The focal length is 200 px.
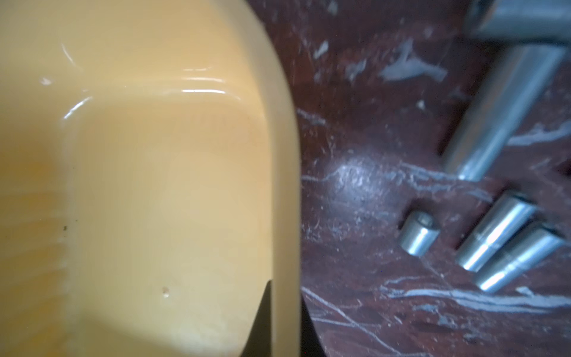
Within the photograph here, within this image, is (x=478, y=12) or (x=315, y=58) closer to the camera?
(x=478, y=12)

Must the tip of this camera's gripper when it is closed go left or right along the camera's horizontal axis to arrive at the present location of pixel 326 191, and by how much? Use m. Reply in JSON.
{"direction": "right", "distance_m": 0.030}

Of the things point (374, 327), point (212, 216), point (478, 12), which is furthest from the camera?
point (374, 327)

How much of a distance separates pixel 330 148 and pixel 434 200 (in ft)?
0.21

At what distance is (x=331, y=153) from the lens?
0.389ft

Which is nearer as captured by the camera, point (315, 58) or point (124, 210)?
point (315, 58)

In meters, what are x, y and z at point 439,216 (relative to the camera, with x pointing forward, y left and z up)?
(0.118, -0.094, -0.022)

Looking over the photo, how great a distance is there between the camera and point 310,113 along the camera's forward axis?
111 millimetres

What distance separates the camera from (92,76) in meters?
0.11

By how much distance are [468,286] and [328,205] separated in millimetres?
107

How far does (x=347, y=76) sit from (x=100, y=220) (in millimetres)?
163

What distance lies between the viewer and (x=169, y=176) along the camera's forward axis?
0.11 meters

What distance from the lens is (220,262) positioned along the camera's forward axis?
0.370 feet

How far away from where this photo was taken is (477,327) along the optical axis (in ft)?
0.49

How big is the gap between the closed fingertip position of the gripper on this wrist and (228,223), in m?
0.04

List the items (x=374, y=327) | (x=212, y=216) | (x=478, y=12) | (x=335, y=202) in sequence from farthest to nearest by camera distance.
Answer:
1. (x=374, y=327)
2. (x=335, y=202)
3. (x=212, y=216)
4. (x=478, y=12)

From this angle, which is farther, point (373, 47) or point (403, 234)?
point (403, 234)

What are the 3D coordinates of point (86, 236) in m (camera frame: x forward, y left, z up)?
(0.128, 0.124, -0.037)

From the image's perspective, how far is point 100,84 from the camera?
10.9cm

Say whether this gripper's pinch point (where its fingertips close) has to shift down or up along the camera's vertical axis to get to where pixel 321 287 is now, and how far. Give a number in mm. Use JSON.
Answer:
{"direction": "down", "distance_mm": 45}

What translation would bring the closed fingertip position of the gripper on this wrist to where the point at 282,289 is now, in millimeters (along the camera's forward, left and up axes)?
(-39, 0, 21)

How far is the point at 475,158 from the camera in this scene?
0.09m

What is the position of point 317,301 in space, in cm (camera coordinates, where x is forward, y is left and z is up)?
(19.4, -3.6, -11.4)

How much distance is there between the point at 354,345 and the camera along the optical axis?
21.3 centimetres

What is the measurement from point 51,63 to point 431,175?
201 millimetres

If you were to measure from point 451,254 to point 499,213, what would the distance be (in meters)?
0.04

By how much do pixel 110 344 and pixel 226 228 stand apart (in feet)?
0.37
